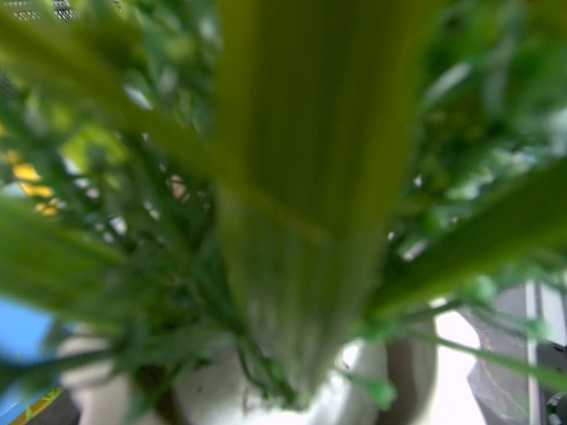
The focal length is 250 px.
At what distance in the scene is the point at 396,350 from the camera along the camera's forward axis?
0.087 m

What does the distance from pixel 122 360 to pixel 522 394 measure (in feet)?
1.423

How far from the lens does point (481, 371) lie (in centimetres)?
33.8

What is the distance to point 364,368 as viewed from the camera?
9.4 cm

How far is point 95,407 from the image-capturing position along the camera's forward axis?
0.061 meters

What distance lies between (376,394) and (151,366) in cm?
7.7

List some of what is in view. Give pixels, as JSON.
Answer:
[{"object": "white pot", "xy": [251, 402]}]

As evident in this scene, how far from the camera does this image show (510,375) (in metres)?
0.336

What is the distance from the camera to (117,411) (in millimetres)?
67

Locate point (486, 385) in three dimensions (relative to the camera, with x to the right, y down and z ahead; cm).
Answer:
(24.3, 19.6, 32.6)

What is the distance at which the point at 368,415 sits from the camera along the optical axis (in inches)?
3.98

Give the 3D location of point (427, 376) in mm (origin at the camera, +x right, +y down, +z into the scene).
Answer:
(40, 43, 75)

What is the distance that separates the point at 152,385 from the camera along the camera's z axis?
0.082m
